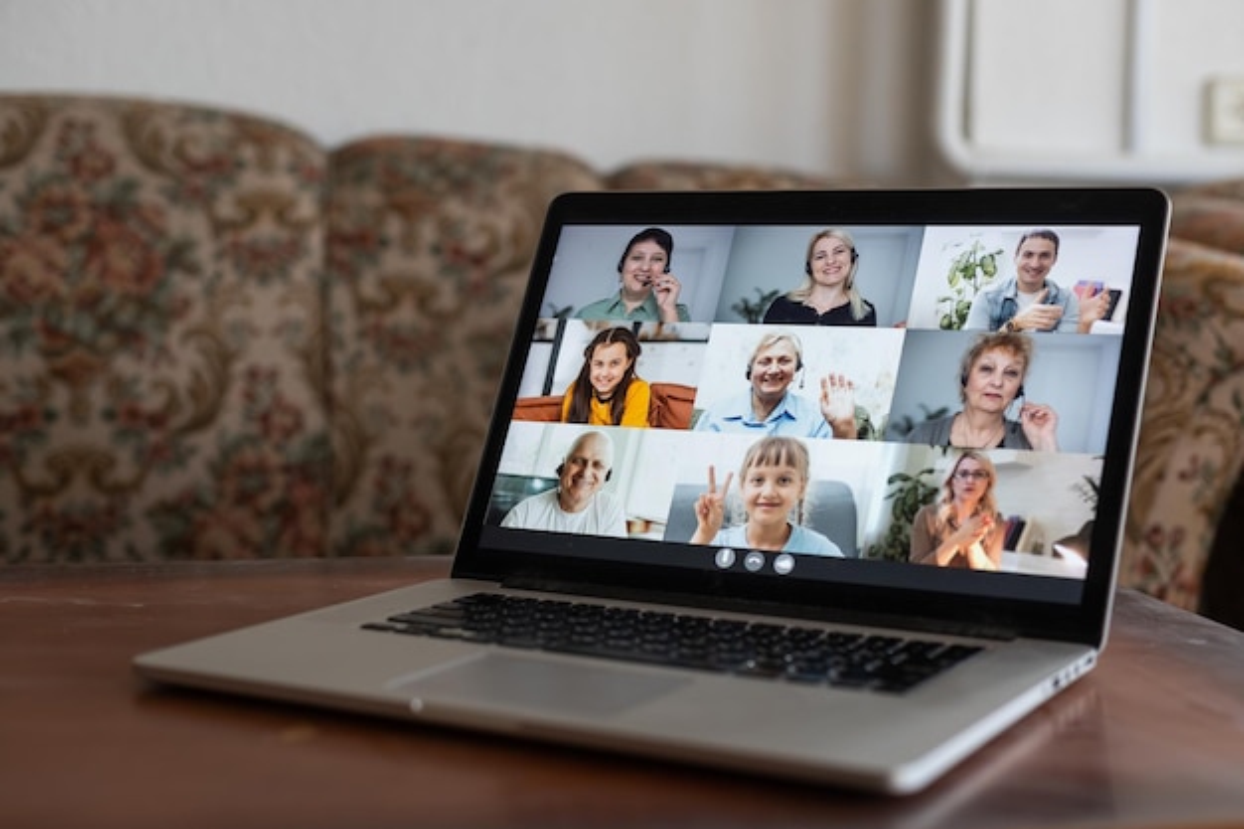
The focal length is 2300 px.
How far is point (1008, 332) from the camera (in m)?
1.09
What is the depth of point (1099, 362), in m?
1.07
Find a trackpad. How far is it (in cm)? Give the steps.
Position in the image: (535, 686)
Edges: (394, 684), (686, 682)
Span in pixels = sqrt((686 - 394)**2 + (684 - 682)**2) = 292 px
Physical span ~ 11.7 cm
Distance = focal length * physical span / span in pixels = 2300 * 11.7 / 292 = 92.2 cm
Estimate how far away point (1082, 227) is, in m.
1.10
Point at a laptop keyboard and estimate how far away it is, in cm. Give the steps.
Position in the image: (686, 641)
Edges: (370, 623), (972, 653)
Span in pixels = sqrt((972 - 370)**2 + (653 - 623)**2) = 603 px
Physical span ~ 26.1 cm
Distance = focal length * physical span / span in pixels = 2300 * 26.1 / 603 = 99.6 cm
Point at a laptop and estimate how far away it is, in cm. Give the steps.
Position in the image: (772, 484)
Edges: (144, 674), (1153, 325)
Span in pixels = sqrt((1153 - 144)**2 + (674 - 325)**2) = 1068 px
Physical span ~ 50.5 cm
Distance = focal length * physical span / span in pixels = 2300 * 50.5 / 1068 = 108.8 cm
